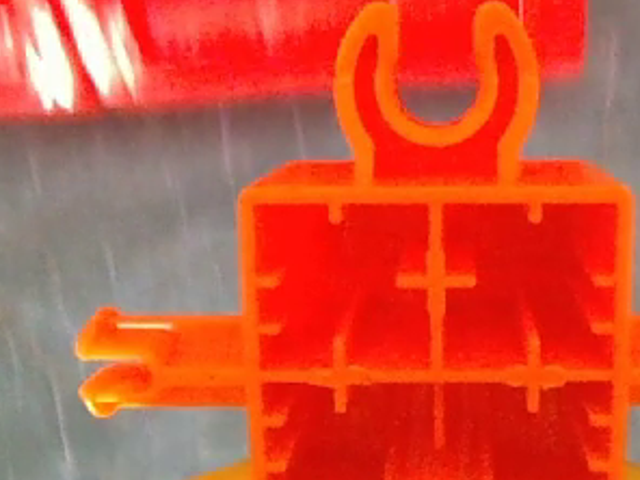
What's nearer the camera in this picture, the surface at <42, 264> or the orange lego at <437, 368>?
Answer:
the orange lego at <437, 368>
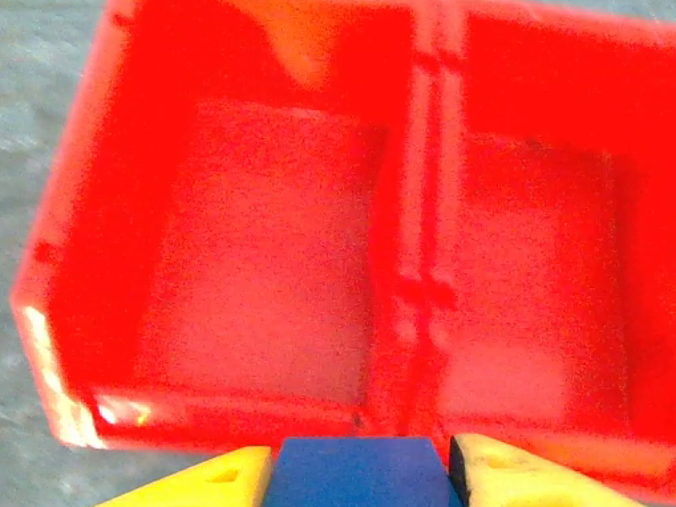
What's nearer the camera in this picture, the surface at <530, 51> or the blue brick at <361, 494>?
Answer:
the blue brick at <361, 494>
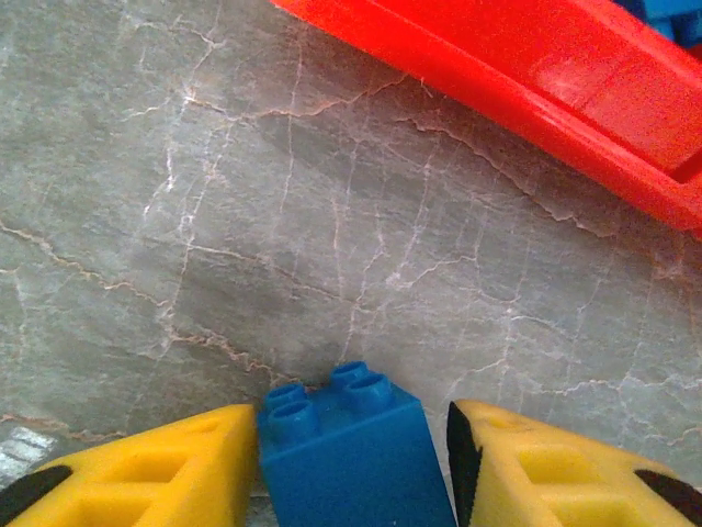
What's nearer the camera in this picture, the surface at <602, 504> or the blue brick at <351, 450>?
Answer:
the surface at <602, 504>
